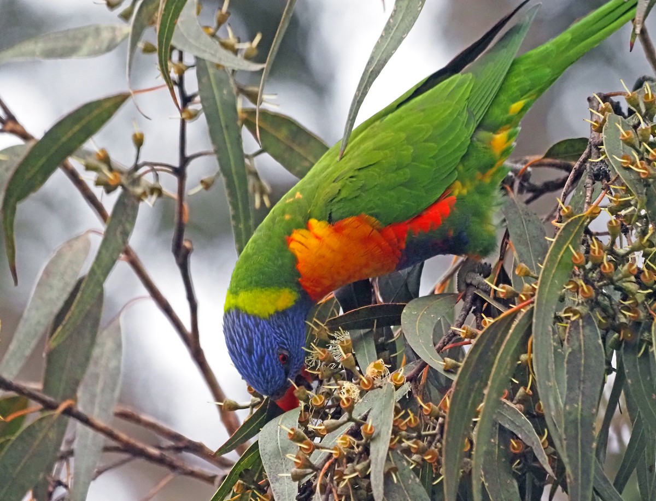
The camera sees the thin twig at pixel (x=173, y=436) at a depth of 49.8 cm.
